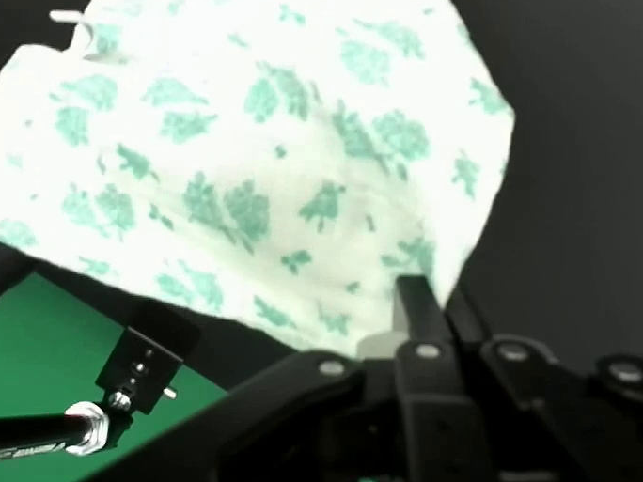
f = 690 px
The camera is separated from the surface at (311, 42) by 17.3 cm.
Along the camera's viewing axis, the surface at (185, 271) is 15.9 cm out.
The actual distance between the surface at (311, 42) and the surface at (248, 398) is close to 9.8 cm.
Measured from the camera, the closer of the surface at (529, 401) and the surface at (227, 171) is the surface at (529, 401).
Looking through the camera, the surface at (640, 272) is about 41.1 cm away.
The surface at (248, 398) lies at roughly 11.1 cm from the camera.
